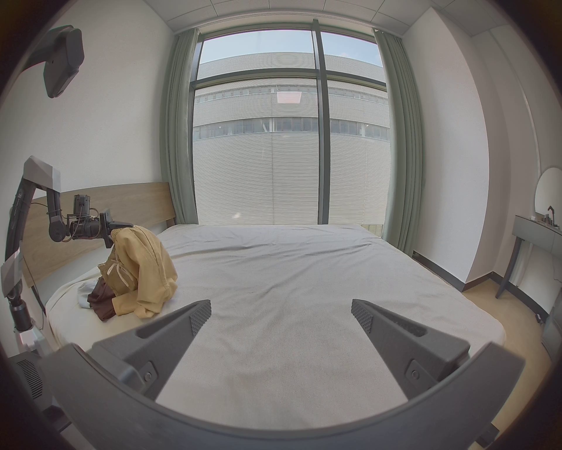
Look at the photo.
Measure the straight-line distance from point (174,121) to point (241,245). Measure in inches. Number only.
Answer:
57.5
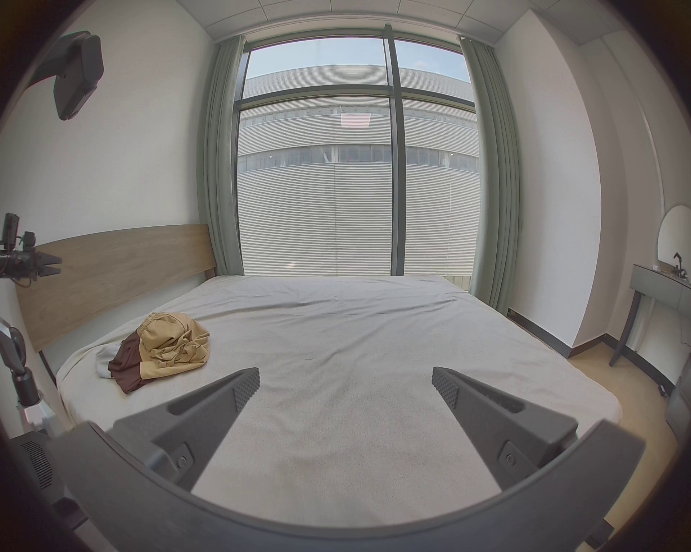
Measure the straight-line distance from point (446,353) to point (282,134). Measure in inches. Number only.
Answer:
74.7
